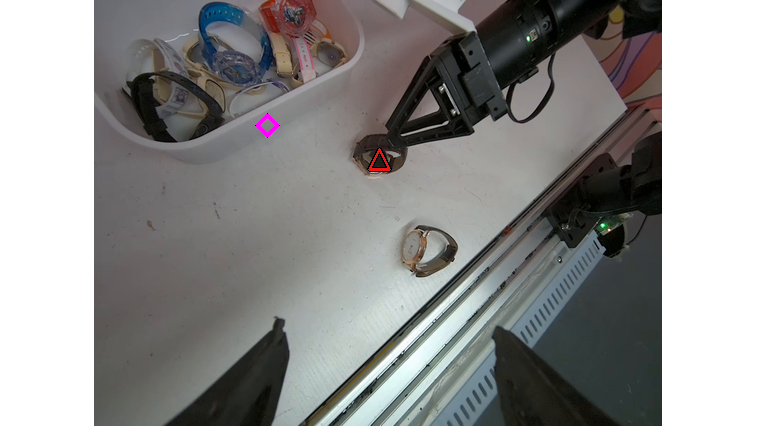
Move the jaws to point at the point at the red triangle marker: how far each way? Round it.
1 cm left, 1 cm up
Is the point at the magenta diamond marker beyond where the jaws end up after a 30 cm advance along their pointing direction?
No
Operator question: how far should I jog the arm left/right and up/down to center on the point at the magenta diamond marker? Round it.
13 cm left, 5 cm up
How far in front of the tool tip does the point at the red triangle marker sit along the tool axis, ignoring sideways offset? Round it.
21 cm
